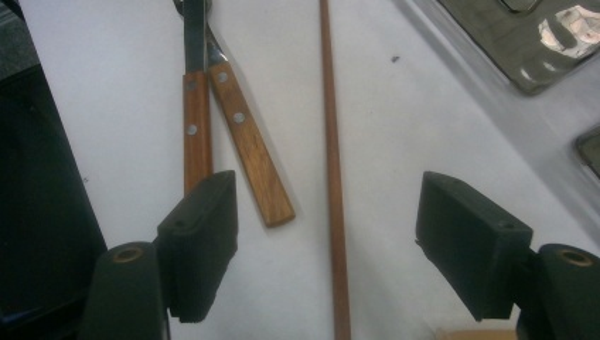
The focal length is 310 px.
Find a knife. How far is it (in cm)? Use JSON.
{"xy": [197, 115], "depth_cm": 16.7}
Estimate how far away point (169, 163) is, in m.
0.173
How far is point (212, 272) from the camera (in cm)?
7.7
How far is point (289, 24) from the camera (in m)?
0.197
